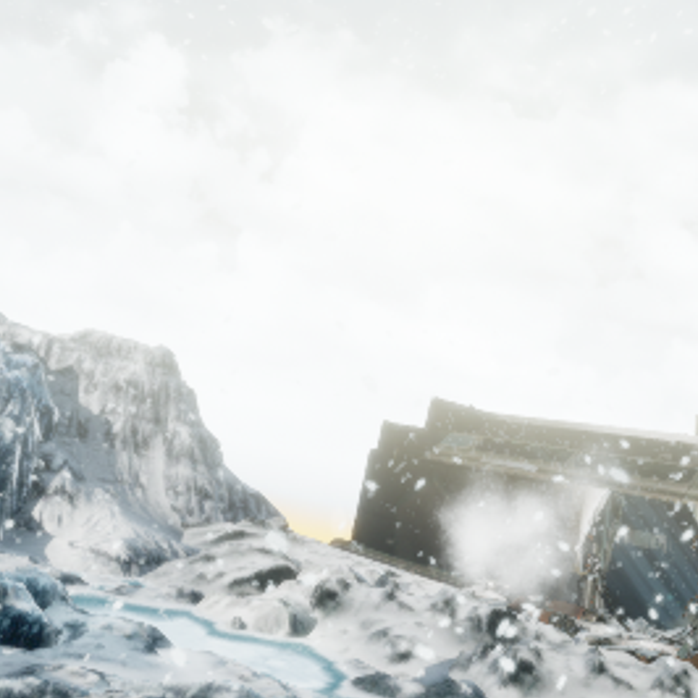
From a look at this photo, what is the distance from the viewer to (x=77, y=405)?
1061 inches

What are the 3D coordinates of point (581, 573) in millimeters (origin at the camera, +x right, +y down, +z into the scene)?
(5336, 4834, 19556)

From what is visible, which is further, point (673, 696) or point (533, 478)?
point (533, 478)

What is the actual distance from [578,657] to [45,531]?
12.8m

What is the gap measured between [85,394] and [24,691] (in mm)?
17372

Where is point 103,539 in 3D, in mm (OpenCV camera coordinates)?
(-5466, 4123, 21577)

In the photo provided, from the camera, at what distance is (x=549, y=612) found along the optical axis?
1871 cm

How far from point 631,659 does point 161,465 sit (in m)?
14.6

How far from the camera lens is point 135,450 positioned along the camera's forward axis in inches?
1044

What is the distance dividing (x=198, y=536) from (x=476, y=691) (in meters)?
12.2

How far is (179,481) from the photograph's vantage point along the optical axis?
2630 cm

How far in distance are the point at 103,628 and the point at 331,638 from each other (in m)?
4.72

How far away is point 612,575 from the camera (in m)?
29.0

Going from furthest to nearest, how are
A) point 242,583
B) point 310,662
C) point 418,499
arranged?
point 418,499 > point 242,583 > point 310,662

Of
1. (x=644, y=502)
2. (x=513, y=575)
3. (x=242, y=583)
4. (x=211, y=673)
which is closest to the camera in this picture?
(x=211, y=673)

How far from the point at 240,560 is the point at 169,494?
559 cm

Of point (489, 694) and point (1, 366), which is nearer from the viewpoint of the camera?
point (489, 694)

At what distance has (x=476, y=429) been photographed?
89.0 feet

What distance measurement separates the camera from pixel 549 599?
20037 millimetres

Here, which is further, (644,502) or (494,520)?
(644,502)

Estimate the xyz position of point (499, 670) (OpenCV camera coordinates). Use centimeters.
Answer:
(270, 525, 1530)

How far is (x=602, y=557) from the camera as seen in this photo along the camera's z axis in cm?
1995

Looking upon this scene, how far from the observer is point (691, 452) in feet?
69.3
